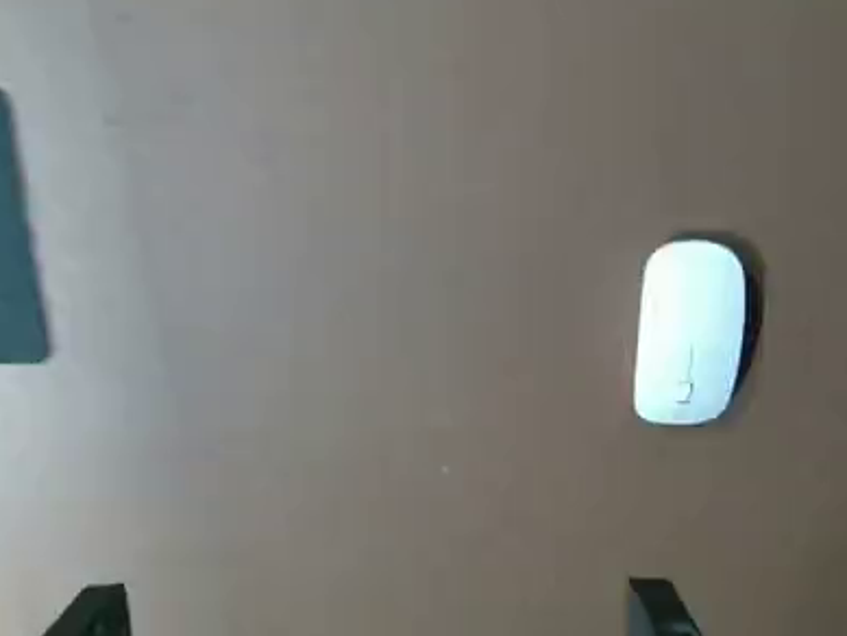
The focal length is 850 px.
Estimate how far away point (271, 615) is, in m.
0.571
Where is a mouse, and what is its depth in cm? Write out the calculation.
Location: (691, 329)
Edges: (684, 424), (701, 240)
Size in pixels = √((701 − 684)² + (424 − 240)²) = 185 px
Real size ≈ 11.4 cm
Depth = focal length × real size ÷ size in pixels = 850 × 11.4 ÷ 185 = 52.4 cm
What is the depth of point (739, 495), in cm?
53.6
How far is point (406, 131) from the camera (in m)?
0.472
